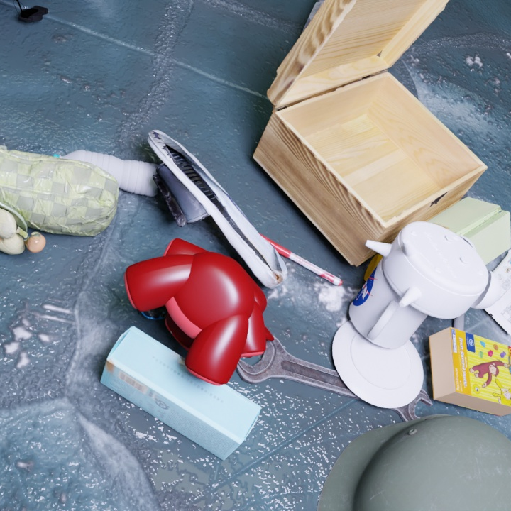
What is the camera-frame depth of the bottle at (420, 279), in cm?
93.4
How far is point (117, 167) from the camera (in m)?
0.831
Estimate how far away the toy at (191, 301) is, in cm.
73.4
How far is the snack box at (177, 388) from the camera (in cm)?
72.4
